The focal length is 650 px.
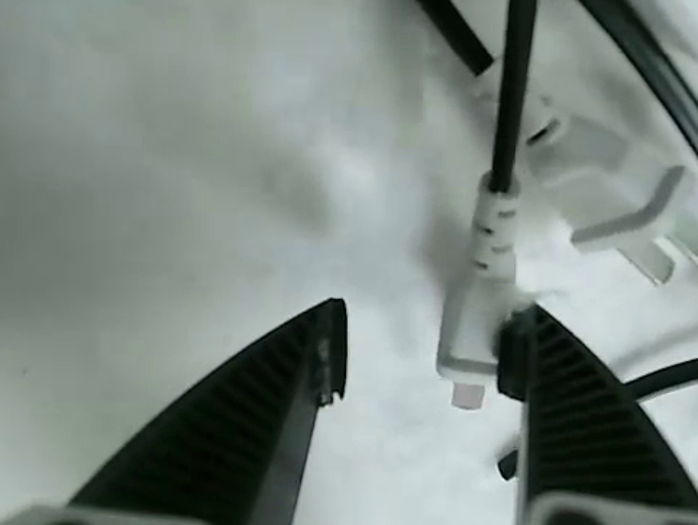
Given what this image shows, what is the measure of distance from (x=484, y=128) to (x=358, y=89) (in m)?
0.024

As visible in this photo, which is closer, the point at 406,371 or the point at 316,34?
the point at 316,34

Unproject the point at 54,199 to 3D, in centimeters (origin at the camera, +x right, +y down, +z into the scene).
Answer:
(-5.7, -1.2, 13.1)

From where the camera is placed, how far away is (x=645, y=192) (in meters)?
0.107

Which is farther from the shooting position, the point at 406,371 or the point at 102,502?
the point at 406,371

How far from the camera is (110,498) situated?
86 millimetres

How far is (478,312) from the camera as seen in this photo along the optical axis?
0.396 feet

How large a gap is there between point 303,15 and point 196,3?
0.059 feet

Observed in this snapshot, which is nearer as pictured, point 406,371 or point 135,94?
point 135,94

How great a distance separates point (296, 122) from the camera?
0.119 metres

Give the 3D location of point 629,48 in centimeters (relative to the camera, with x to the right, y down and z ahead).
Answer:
(4.5, -3.4, 10.1)

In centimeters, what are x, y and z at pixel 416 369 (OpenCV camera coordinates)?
(1.5, 2.4, 14.7)

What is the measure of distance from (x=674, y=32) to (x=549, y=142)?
0.024m

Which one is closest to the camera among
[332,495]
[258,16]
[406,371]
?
[258,16]

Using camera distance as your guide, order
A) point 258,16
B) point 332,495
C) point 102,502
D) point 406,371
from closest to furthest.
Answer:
point 102,502
point 258,16
point 406,371
point 332,495

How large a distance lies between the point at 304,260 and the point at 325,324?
1.9 cm

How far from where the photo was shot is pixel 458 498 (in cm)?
16.9

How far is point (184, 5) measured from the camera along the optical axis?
0.110m

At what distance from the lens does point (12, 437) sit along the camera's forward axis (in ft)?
0.547

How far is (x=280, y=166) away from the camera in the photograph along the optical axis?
0.124 m

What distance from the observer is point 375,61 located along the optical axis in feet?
0.367

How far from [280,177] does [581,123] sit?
55 mm
